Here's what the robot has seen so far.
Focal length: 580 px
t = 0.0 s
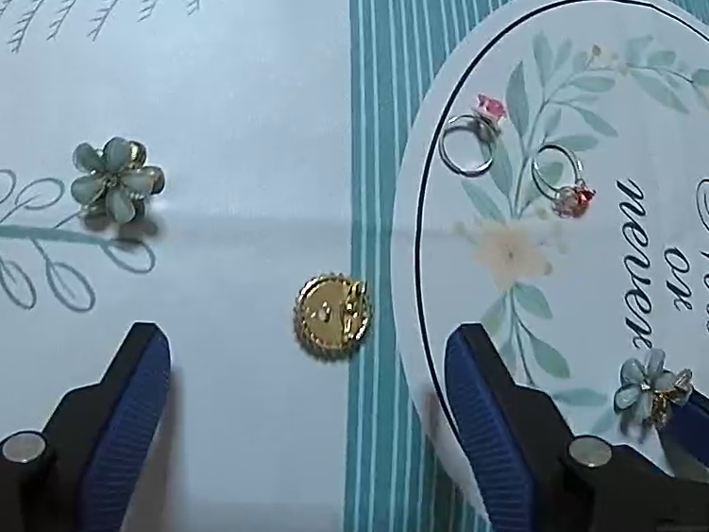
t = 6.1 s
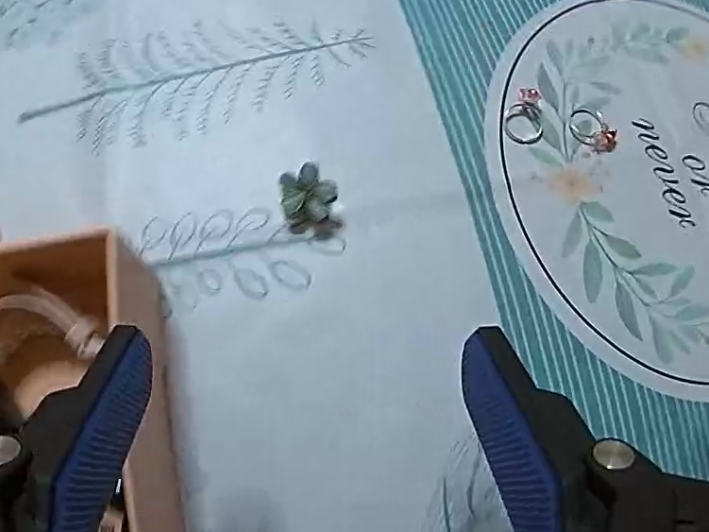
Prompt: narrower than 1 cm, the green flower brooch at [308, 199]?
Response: No

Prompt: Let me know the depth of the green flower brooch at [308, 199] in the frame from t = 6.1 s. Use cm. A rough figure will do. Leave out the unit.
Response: 22

